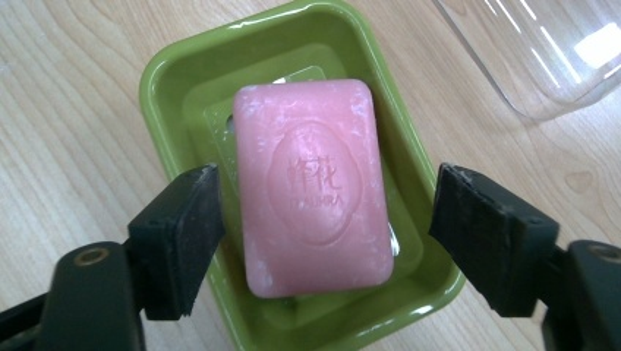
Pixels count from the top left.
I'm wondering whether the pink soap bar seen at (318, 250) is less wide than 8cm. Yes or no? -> yes
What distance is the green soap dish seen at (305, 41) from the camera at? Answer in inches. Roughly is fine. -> approx. 6in
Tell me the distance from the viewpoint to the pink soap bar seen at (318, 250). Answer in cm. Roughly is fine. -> approx. 11cm
